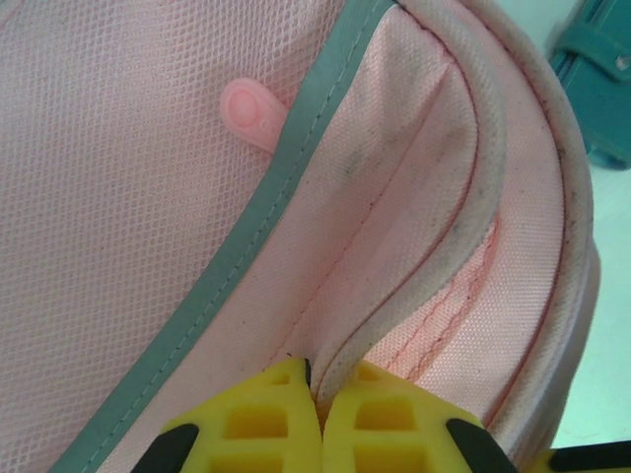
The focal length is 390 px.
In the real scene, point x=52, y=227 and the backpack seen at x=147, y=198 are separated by 28 mm, point to point.
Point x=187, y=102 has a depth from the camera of 109 mm.
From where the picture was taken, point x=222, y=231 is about 112 mm away.
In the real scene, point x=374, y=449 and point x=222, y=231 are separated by 73 mm, point to point.
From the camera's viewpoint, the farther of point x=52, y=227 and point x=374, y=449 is point x=52, y=227.
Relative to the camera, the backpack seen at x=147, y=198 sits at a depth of 111 mm.
